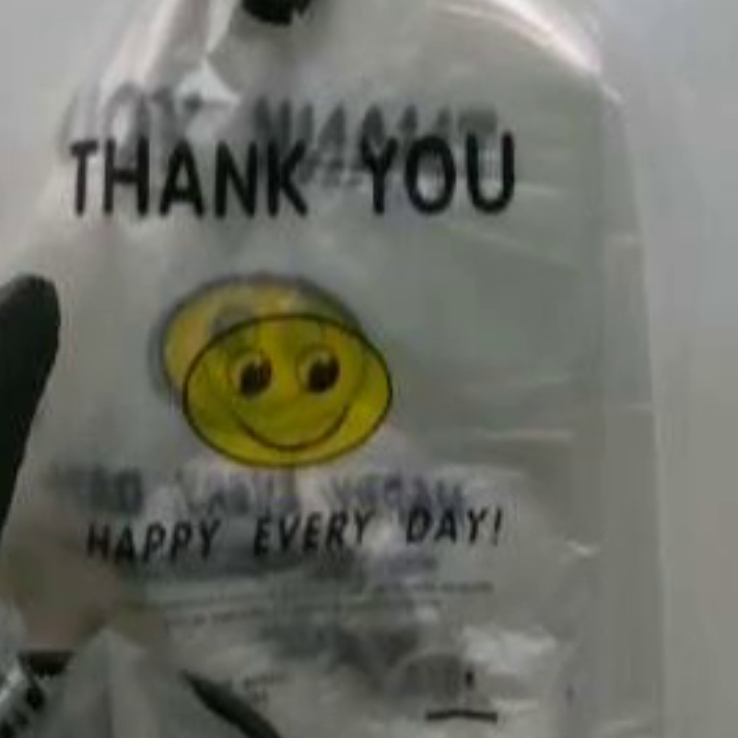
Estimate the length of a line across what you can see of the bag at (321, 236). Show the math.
Actual span ≈ 31.9 cm
Endpoints: (3, 239), (634, 234)
Span in the image = √((634 - 3)² + (239 - 234)²) = 631 px
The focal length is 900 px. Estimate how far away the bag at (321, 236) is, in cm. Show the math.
Distance = focal length · actual span / span in the image = 900 · 31.9 / 631 = 45.5 cm
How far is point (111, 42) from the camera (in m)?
0.477
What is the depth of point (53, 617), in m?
0.468
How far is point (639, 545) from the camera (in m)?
0.444
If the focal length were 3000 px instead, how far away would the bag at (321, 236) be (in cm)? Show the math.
Distance = focal length · actual span / span in the image = 3000 · 31.9 / 631 = 151.7 cm
